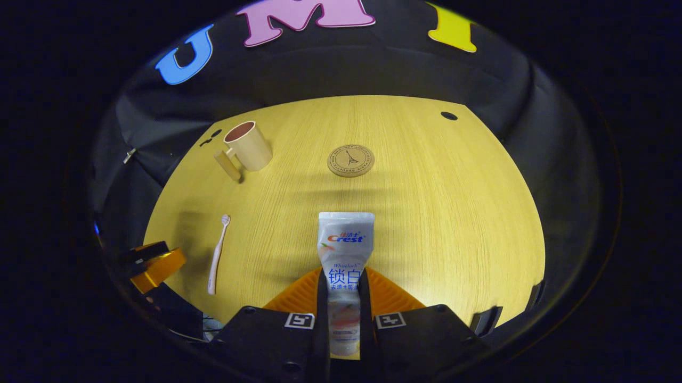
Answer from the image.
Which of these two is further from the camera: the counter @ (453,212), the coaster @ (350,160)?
That's the coaster.
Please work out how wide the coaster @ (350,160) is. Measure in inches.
Best guess: 3.6 inches.
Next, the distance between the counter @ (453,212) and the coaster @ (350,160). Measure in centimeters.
About 22.0 centimeters, straight-line.
